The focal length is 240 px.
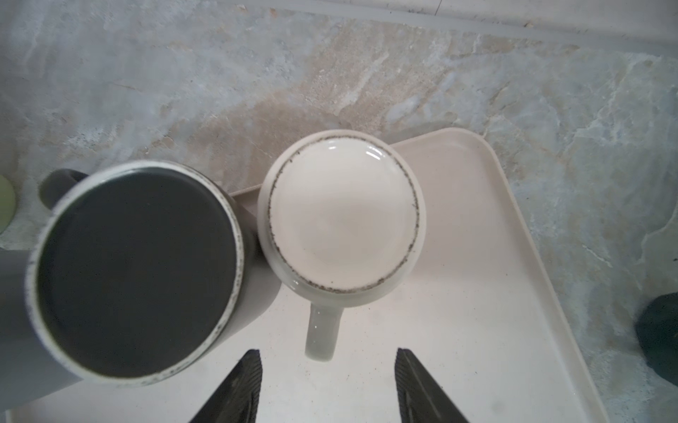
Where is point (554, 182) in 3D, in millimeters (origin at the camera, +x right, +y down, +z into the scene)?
(197, -38, 205)

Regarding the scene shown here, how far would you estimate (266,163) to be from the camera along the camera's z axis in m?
0.201

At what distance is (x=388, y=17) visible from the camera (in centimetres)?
23.6

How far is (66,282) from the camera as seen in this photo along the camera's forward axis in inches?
3.49

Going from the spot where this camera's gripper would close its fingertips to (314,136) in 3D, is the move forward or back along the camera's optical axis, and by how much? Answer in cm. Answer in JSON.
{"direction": "forward", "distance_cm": 2.1}

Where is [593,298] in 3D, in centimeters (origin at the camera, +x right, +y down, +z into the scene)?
(21.4, 5.2, 18.9)

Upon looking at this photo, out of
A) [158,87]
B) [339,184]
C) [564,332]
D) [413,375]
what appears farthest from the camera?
[158,87]

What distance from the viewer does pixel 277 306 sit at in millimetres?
180

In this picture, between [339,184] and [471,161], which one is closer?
[339,184]

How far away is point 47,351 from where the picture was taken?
11.8cm

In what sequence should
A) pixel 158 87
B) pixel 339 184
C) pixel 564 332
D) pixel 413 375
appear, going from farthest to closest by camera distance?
pixel 158 87
pixel 564 332
pixel 339 184
pixel 413 375

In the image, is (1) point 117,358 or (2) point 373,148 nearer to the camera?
(1) point 117,358

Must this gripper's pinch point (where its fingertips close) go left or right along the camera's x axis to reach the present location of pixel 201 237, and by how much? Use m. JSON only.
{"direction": "left", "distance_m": 0.047}

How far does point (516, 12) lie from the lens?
0.244m

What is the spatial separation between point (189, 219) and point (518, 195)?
0.802 feet

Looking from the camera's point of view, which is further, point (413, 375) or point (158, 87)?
point (158, 87)

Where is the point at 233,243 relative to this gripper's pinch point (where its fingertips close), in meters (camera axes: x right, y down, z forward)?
(-0.034, -0.045, -0.003)

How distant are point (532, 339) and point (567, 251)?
3.00 inches

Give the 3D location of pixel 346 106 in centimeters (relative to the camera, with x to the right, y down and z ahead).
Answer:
(1.8, -10.2, 21.2)

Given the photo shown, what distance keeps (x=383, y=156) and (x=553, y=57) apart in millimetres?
249

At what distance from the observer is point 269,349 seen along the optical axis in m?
0.176

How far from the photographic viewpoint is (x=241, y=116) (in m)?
0.208

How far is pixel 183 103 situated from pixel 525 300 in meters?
0.322

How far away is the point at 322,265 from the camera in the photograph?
105 millimetres

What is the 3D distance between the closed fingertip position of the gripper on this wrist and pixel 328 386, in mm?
97

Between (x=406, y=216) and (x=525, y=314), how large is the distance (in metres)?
0.154

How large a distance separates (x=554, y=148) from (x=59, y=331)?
339 millimetres
